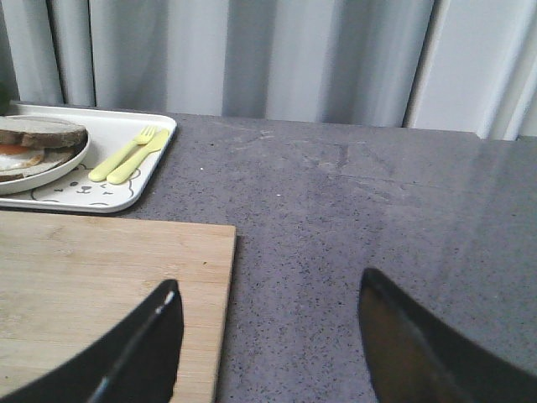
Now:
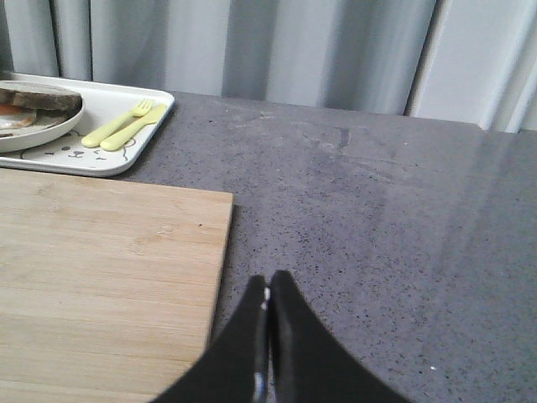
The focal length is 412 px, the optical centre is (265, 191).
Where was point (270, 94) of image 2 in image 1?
[270, 111]
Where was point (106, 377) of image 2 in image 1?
out of view
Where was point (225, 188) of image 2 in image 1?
[228, 218]
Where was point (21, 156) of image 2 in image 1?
[31, 195]
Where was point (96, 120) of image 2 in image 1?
[102, 151]
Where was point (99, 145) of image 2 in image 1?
[105, 179]
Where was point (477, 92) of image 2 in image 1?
[474, 102]
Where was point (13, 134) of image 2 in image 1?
[23, 175]
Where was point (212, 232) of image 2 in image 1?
[217, 270]
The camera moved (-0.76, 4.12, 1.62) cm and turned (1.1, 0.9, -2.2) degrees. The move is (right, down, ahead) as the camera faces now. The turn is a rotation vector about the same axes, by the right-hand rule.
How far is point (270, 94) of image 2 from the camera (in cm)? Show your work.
Same point in image 1: (270, 111)
Lens distortion: small
Corrected for the turn = (270, 111) rotated by (-1.1, -0.9, 2.2) degrees = (266, 119)
Parallax in y = 119 - 94 = 25 px
Pixels from centre = 119 - 191 = -72 px
Depth = (focal length * move down - pixels from centre * move ahead) / parallax = (412 * 4.12 - (-72) * 1.62) / 25 = (1697.44 - (-116.64)) / 25 = 1814.08 / 25 = 72.6 cm
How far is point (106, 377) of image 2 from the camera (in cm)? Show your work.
Same point in image 1: out of view, so can't triangulate
Depth by eye ~ 23.3 cm
